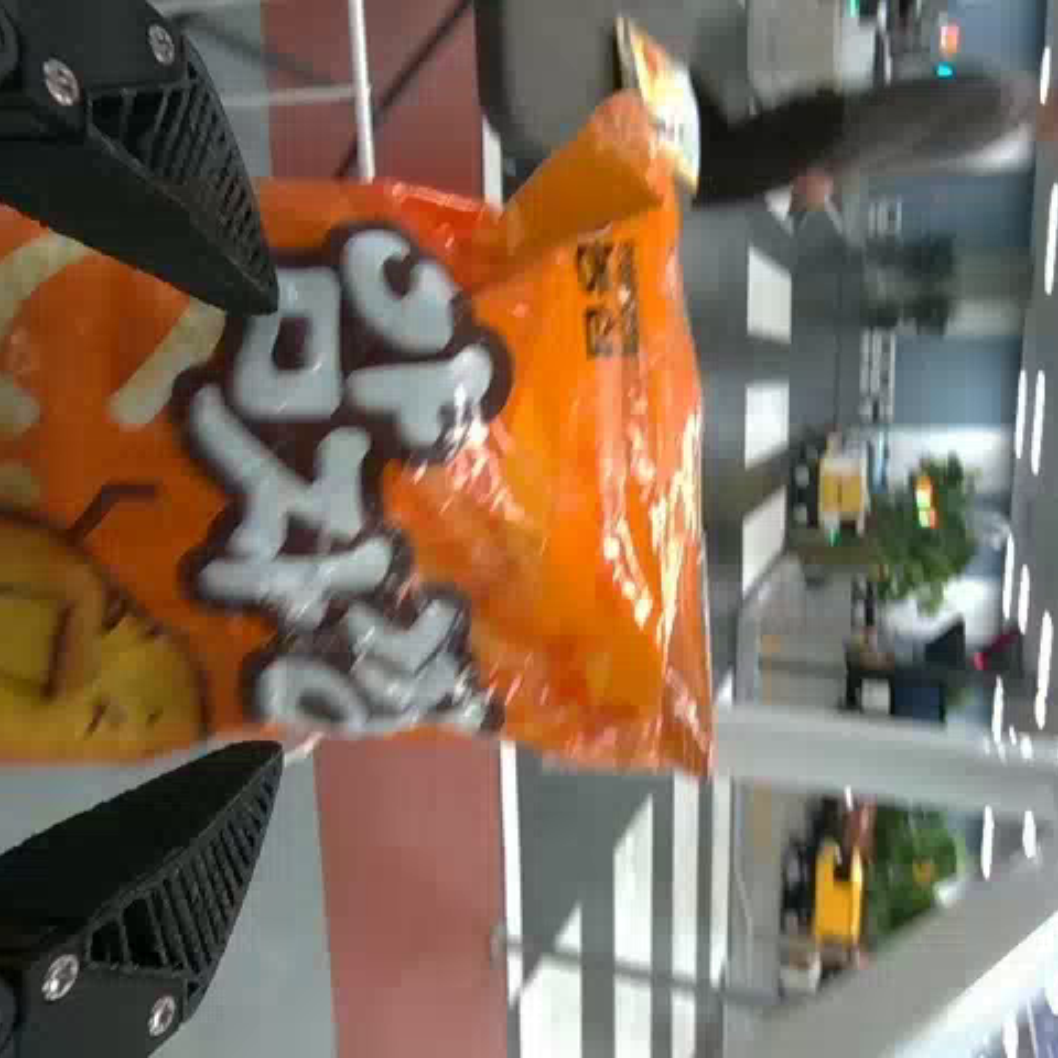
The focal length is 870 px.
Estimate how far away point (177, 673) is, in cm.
19.1
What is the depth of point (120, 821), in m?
0.126
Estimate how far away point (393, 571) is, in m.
0.189
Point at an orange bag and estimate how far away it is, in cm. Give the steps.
Pixel: (389, 505)
Edges: (309, 186), (309, 728)
Size in pixels = 728 - 186 = 542 px
True size ≈ 12.1 cm
Depth = focal length * true size / size in pixels = 870 * 12.1 / 542 = 19.4 cm
